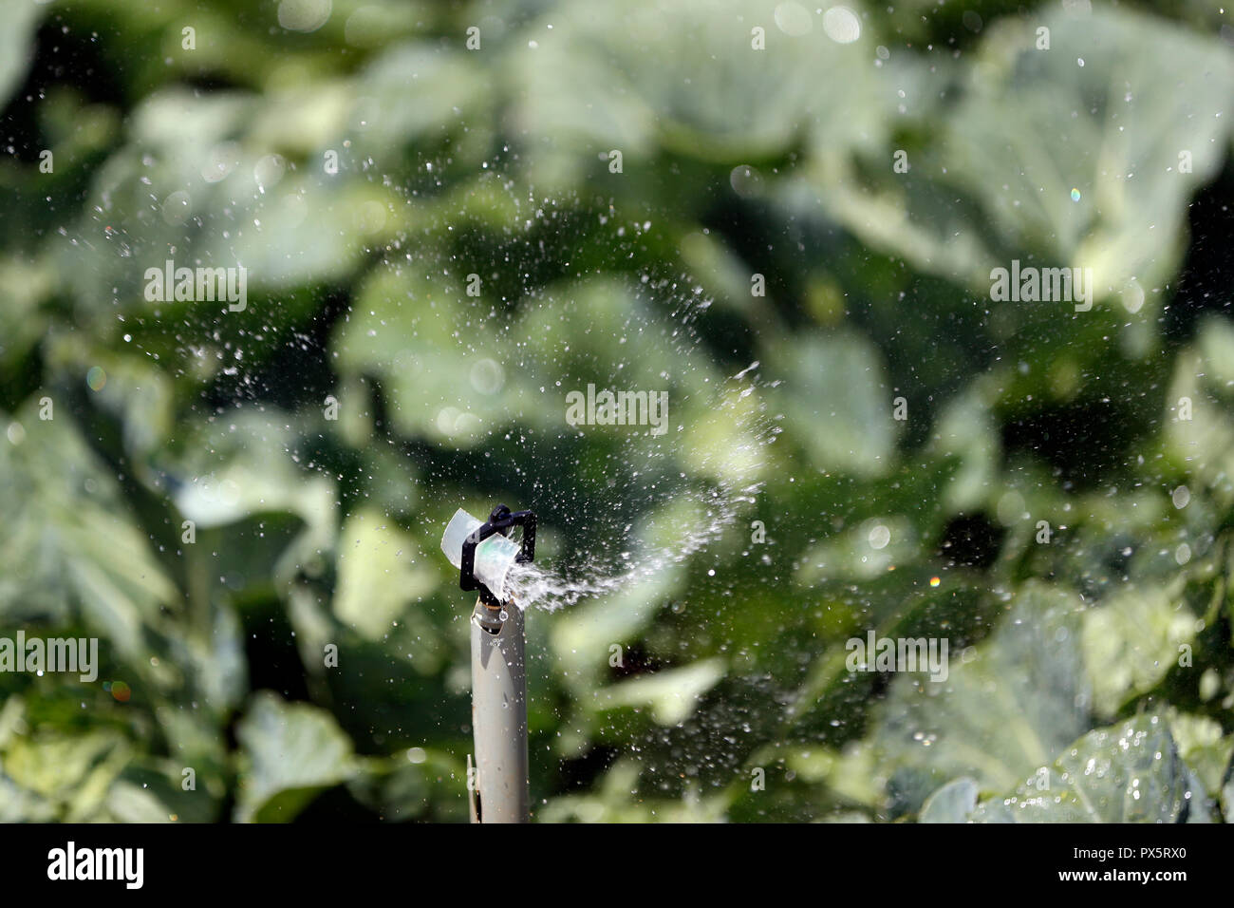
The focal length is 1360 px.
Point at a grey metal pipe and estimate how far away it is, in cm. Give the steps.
Position in the image: (500, 715)
Edges: (497, 609), (500, 822)
Apparent size = √((500 − 497)² + (822 − 609)²) = 213 px
True size ≈ 10.9 cm
Depth = focal length × true size / apparent size = 1360 × 10.9 / 213 = 69.6 cm
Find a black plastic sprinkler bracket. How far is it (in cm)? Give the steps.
Position in the image: (482, 534)
Edges: (465, 590), (522, 510)
Apparent size = √((522 − 465)² + (590 − 510)²) = 98 px
True size ≈ 4.9 cm
Depth = focal length × true size / apparent size = 1360 × 4.9 / 98 = 68.0 cm
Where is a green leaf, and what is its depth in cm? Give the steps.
Position in the image: (1107, 782)
Edges: (974, 812), (1186, 767)
Apparent size = √((1186 − 974)² + (812 − 767)²) = 217 px
True size ≈ 13.3 cm
Depth = focal length × true size / apparent size = 1360 × 13.3 / 217 = 83.4 cm
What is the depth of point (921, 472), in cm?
94.4
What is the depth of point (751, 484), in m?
0.959
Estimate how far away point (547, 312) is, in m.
0.996
